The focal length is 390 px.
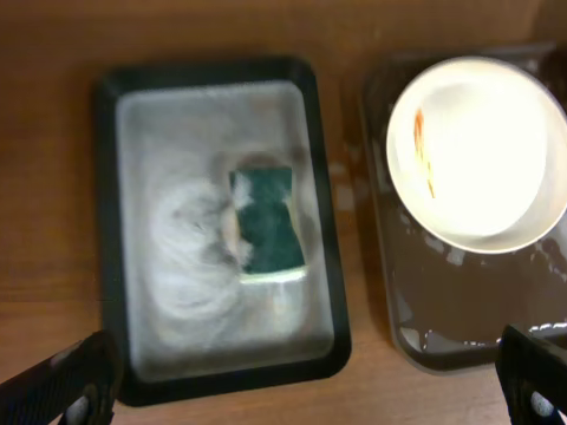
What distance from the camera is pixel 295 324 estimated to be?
1.100ft

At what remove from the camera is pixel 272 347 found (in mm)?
332

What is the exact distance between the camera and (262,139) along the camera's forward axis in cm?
36.0

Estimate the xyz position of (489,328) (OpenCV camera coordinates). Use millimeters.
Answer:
(192, 108, 341)

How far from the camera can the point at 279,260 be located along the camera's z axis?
31.3cm

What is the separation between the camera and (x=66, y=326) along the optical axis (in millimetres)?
334

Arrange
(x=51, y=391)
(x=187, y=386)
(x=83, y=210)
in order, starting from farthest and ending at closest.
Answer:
(x=83, y=210)
(x=187, y=386)
(x=51, y=391)

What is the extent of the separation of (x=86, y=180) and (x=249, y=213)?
15.3 centimetres

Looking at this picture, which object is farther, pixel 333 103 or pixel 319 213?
pixel 333 103

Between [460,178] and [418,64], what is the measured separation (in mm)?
124

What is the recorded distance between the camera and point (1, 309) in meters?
0.33

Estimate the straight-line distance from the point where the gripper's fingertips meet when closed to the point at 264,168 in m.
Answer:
0.24

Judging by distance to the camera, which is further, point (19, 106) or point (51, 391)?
point (19, 106)

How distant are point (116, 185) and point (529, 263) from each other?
38.8 cm

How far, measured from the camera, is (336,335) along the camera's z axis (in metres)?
0.33

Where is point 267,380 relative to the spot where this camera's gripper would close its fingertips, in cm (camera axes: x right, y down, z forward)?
(-1.9, 10.5, 22.2)

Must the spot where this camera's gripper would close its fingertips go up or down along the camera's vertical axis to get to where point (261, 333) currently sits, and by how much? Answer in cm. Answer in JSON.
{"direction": "down", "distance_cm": 7.1}

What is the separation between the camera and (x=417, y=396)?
333 mm

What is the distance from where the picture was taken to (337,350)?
32.9 cm

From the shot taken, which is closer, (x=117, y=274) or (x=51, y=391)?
(x=51, y=391)

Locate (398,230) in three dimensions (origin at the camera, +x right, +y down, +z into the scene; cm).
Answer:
(10.8, 1.7, 35.3)

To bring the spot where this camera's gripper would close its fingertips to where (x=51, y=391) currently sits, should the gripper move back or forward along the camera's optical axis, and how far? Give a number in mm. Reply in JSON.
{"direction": "back", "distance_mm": 22}

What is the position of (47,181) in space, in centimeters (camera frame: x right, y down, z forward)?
(-20.7, -2.8, 35.2)

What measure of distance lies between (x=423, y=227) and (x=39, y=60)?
1.280 feet

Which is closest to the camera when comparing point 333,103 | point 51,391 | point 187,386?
point 51,391

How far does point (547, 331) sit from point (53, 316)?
0.44 meters

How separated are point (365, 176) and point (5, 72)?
0.34m
